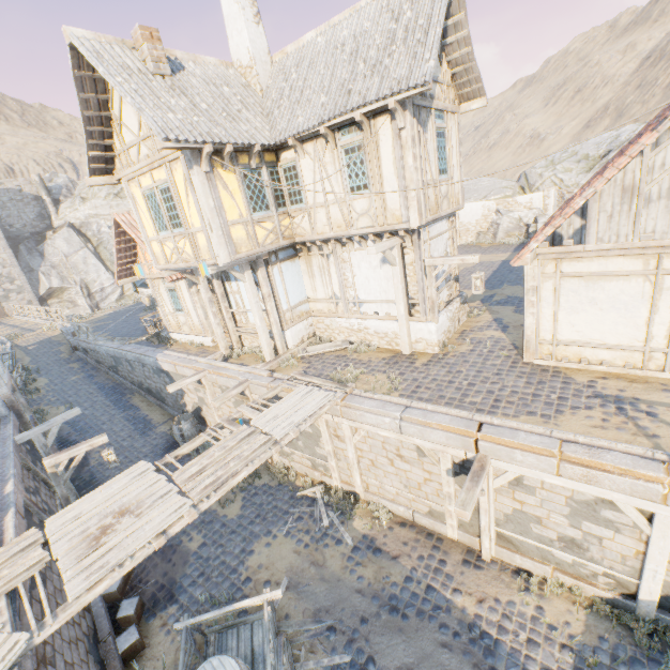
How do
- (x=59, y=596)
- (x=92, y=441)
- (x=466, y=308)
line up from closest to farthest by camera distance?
1. (x=59, y=596)
2. (x=92, y=441)
3. (x=466, y=308)

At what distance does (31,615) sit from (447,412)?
811 cm

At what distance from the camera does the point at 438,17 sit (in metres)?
7.86

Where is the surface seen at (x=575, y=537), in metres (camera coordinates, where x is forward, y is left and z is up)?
(6.71, -4.73, -3.99)

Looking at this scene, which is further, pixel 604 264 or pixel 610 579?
pixel 604 264

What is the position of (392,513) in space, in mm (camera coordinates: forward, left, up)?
(9633, -1616, -5028)

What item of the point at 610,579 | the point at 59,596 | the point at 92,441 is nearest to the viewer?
the point at 610,579

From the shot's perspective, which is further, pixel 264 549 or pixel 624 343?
pixel 264 549

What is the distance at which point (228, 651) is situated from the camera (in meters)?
6.47

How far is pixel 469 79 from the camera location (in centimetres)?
1057

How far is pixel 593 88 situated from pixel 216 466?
335 ft

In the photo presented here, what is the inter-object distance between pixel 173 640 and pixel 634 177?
13783 millimetres

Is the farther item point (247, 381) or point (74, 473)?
point (74, 473)

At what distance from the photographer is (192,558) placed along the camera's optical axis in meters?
9.51

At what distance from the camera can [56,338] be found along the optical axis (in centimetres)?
2529

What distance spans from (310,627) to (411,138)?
38.0ft

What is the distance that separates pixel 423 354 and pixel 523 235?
18.6m

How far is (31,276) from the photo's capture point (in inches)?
1596

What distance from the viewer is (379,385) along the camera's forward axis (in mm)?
9764

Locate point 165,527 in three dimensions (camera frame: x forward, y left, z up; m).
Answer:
(6.20, 3.07, -3.48)

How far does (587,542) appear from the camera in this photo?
6599 millimetres

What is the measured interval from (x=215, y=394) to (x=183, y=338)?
516 cm

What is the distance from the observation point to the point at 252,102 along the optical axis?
36.9 feet
